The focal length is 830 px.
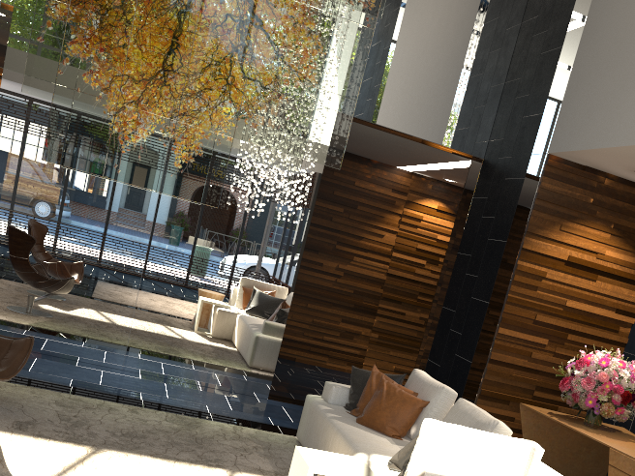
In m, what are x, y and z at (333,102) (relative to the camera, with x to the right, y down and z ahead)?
(0.14, -1.08, 7.24)

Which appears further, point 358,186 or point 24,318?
point 358,186

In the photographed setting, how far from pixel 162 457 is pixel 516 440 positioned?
2358 mm

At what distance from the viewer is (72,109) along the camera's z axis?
6.83m

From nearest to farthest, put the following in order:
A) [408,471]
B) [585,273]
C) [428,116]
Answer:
1. [408,471]
2. [585,273]
3. [428,116]

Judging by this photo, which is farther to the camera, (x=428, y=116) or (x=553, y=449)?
(x=428, y=116)

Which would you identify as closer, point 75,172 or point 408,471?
point 408,471

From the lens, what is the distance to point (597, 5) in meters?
7.06

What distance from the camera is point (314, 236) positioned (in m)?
11.2

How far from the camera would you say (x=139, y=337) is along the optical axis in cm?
790

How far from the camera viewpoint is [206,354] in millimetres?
8034

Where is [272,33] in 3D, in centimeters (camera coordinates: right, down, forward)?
(-34, -156, 711)

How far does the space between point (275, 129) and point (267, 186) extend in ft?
3.36

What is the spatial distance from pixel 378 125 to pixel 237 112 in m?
1.72

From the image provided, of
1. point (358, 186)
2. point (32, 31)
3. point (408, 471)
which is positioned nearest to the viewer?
point (408, 471)

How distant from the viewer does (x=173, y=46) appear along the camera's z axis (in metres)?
6.96

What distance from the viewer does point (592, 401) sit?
633 centimetres

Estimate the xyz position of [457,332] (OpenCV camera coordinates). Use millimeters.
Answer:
(1342, 890, 7972)

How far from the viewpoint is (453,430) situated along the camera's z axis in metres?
4.24

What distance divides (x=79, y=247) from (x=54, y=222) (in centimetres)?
29

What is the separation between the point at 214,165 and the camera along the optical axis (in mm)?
7061

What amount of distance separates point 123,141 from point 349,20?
2049 mm

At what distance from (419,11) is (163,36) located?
8.45ft
